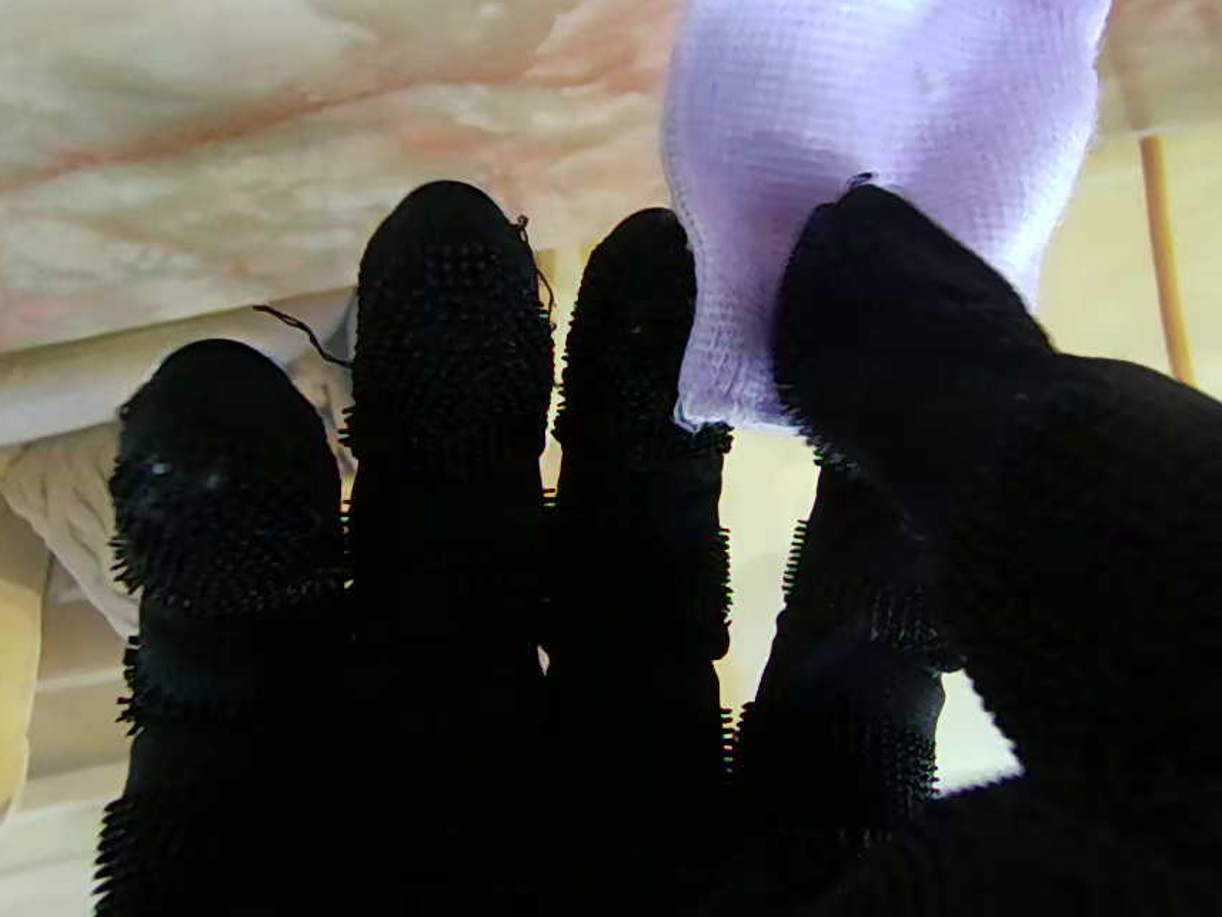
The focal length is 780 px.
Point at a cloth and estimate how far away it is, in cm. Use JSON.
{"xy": [887, 47], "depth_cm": 10.2}
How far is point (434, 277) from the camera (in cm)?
9.1
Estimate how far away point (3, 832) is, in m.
0.35
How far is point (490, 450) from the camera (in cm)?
9.9
